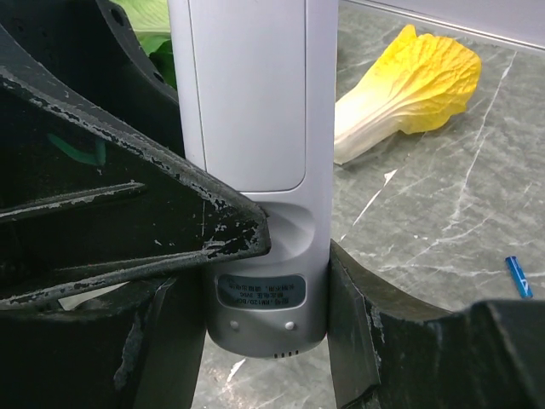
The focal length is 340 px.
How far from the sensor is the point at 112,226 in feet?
0.297

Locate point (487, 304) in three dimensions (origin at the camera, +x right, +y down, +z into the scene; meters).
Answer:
(0.021, 0.010, 0.034)

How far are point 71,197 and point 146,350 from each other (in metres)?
0.046

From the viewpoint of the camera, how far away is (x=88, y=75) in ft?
0.434

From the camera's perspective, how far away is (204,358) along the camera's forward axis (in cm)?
38.5

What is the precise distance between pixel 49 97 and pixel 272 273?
7.6 cm

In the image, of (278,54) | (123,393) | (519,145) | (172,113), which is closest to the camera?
(123,393)

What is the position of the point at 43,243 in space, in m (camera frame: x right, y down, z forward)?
(-0.066, 0.011, 0.093)

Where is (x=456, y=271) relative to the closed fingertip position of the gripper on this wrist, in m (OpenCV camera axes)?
(0.202, 0.057, 0.217)

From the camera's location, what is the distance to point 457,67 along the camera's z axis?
393 millimetres

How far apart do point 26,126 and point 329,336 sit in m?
0.107

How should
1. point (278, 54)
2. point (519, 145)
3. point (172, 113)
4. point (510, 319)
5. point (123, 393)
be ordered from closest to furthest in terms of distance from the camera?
point (510, 319)
point (123, 393)
point (278, 54)
point (172, 113)
point (519, 145)

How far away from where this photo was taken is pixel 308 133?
0.304 feet

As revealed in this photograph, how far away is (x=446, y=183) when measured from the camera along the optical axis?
16.52 inches

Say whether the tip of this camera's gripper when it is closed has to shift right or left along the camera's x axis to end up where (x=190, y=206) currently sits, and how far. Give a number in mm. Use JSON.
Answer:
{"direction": "left", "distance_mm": 18}

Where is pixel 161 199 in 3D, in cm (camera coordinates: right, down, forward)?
(-3.1, -0.1, 8.9)

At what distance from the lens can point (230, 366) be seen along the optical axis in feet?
1.224

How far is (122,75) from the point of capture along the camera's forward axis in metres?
0.135

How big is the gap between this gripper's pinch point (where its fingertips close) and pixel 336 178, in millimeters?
327

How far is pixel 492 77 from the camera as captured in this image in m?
0.483

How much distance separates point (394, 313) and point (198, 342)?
7.2 centimetres

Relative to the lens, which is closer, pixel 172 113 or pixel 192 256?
pixel 192 256

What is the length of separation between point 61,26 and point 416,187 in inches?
15.72

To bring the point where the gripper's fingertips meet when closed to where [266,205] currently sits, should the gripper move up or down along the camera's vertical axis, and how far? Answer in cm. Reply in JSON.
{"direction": "up", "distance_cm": 1.8}

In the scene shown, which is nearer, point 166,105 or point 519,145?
point 166,105

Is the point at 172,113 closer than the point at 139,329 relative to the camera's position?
No

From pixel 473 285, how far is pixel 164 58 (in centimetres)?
48.7
